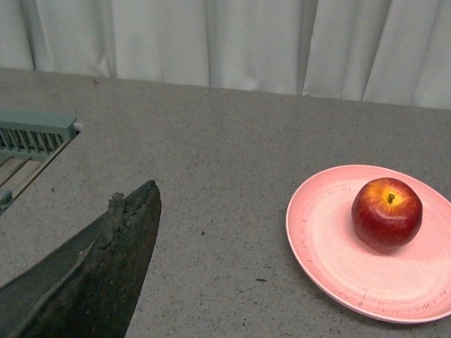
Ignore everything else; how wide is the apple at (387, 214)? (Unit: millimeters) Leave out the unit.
82
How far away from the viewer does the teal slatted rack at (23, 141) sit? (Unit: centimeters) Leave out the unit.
65.0
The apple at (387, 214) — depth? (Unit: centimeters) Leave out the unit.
38.8
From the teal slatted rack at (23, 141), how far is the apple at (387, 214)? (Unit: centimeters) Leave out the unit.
64.3
